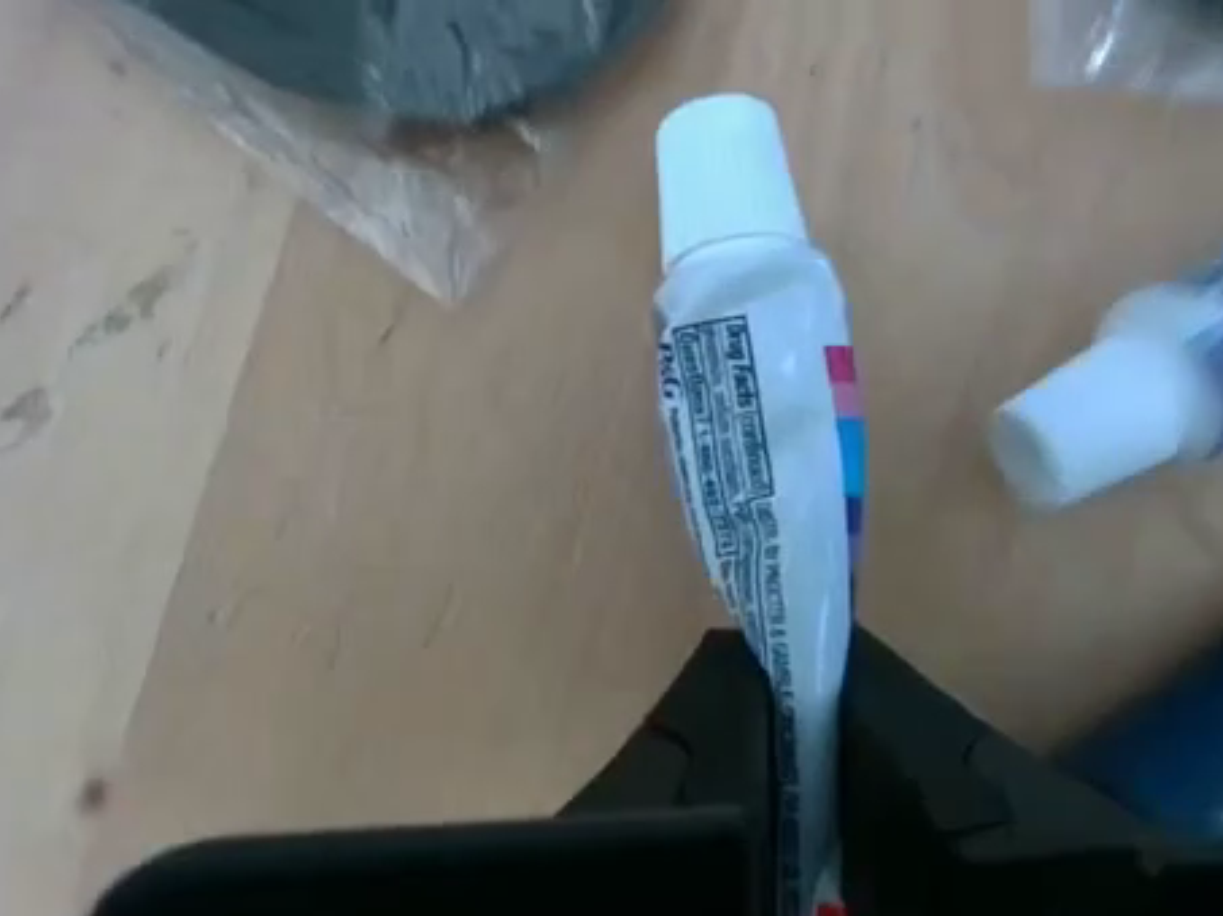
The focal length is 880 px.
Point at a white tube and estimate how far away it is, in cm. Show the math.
Position in the image: (759, 376)
Edges: (725, 95), (813, 890)
Size in pixels = √((813 − 725)² + (890 − 95)²) = 800 px
Actual size ≈ 8.8 cm
Distance = focal length × actual size / size in pixels = 880 × 8.8 / 800 = 9.7 cm
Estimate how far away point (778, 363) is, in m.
0.09
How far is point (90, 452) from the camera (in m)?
0.11
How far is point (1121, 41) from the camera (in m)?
0.12
